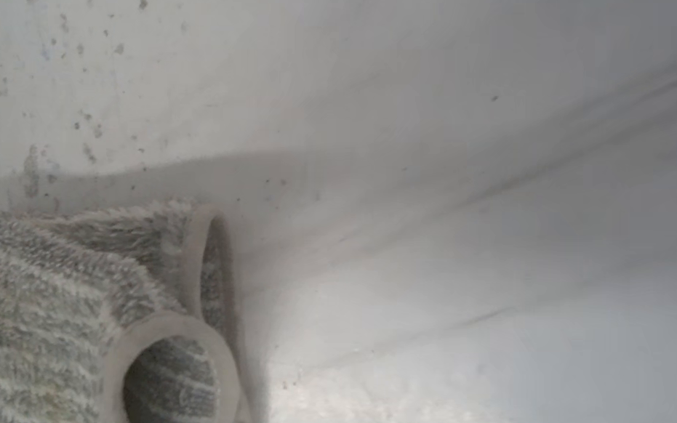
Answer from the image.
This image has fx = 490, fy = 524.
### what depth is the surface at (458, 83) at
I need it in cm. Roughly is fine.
Around 15 cm.

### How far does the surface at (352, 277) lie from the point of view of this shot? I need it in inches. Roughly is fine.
Around 6 in.

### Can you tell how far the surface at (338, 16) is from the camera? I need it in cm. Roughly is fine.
Around 15 cm.

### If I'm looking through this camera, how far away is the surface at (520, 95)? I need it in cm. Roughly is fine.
Around 15 cm.

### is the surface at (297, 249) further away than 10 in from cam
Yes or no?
No.

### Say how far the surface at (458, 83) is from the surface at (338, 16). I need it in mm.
Around 40 mm.

